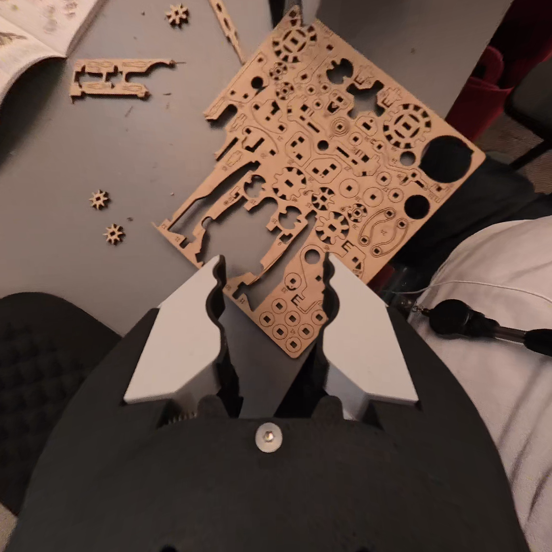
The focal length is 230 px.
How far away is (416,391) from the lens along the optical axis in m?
0.063

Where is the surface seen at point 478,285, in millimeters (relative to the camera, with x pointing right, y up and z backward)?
(159, -8, -182)

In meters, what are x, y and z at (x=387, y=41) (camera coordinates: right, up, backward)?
(0.078, 0.163, -0.161)

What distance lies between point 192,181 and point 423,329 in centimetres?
22.6

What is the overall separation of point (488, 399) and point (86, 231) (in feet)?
0.998

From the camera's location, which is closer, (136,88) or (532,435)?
(532,435)

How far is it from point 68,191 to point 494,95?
91.9cm

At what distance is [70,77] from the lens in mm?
188

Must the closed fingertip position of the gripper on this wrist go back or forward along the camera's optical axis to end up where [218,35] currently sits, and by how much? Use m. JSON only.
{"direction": "forward", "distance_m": 0.023}

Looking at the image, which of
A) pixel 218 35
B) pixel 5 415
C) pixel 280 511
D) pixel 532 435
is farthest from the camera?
pixel 218 35

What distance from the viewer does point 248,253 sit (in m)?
0.162

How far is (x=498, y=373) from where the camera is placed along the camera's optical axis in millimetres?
148

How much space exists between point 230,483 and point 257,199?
0.148m

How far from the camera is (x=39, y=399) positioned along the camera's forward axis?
0.152m

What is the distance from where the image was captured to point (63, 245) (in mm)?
179

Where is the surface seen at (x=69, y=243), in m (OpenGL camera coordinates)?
(-0.160, 0.025, -0.179)

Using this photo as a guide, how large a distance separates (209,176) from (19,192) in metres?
0.160

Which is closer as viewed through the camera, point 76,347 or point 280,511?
point 280,511

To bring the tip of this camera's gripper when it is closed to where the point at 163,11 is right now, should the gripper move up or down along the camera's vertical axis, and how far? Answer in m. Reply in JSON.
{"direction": "up", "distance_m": 0.193}

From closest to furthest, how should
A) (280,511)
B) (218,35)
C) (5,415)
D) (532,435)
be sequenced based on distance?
(280,511) < (532,435) < (5,415) < (218,35)

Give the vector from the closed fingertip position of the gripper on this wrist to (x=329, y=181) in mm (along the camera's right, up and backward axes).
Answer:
(36, 50, -4)

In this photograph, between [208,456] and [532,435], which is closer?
[208,456]

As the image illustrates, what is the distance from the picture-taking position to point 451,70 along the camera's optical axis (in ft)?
0.508

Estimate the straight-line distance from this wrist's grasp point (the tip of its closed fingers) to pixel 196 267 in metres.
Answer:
0.059

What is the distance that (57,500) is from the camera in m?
0.045

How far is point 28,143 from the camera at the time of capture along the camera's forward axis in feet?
0.618

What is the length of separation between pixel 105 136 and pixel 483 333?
31.1cm
